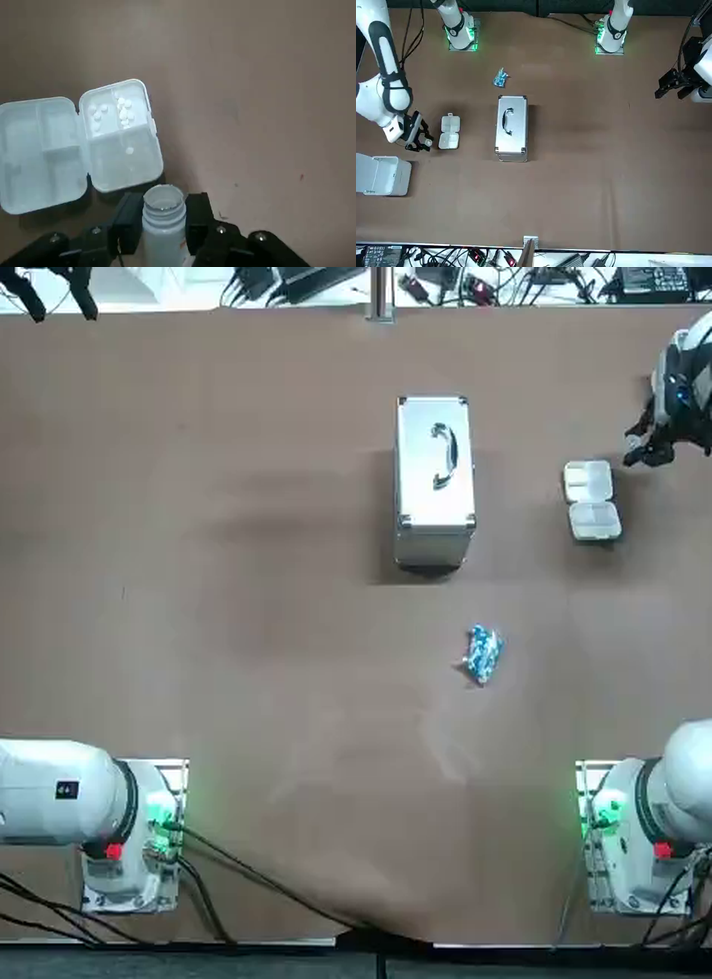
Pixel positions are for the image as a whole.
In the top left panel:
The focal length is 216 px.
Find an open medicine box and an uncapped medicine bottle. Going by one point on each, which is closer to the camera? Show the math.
Open medicine box: at (119, 167), depth ≈ 21.6 cm
Uncapped medicine bottle: at (163, 207), depth ≈ 12.0 cm
Comparison: 12.0 < 21.6
Answer: uncapped medicine bottle
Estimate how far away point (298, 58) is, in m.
0.27
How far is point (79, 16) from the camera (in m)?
0.26
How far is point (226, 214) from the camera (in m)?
0.23
